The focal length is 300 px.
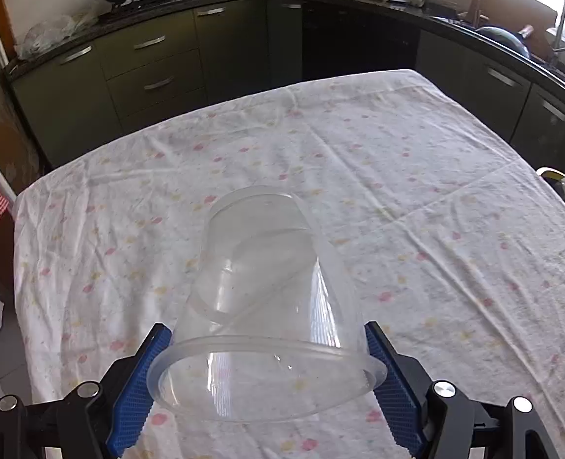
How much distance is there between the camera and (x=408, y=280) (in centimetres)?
20.6

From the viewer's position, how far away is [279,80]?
5.090ft

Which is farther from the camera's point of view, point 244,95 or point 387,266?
point 244,95

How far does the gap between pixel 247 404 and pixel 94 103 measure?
1.43 metres

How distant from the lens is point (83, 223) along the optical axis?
0.778ft

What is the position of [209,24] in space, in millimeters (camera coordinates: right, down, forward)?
(-324, -986, 1173)

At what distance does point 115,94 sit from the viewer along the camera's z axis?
1.13m

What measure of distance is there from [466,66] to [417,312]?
90.4 cm

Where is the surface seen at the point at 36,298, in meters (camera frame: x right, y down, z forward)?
(-0.205, 0.054, 0.186)

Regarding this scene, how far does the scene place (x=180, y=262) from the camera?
0.708 feet

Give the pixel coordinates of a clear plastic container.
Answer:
(264, 312)

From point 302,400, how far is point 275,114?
0.31 m

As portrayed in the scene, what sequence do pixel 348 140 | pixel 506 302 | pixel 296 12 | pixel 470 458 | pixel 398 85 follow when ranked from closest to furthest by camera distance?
pixel 470 458 < pixel 506 302 < pixel 348 140 < pixel 398 85 < pixel 296 12

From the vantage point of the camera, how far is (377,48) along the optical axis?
95.1 cm

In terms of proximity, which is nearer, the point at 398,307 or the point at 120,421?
the point at 120,421

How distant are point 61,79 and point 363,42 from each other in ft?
4.07

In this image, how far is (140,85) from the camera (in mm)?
1178

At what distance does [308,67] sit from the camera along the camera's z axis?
1314mm
